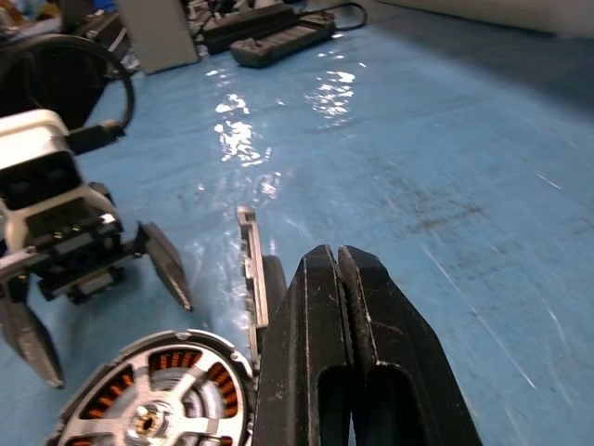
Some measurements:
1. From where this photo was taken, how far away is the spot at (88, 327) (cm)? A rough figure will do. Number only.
24
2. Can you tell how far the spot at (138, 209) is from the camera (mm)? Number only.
345
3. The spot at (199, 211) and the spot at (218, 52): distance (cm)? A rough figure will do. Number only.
55
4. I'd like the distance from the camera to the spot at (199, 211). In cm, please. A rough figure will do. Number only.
32
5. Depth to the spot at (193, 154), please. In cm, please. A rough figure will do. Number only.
42
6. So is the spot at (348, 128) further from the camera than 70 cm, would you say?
nope
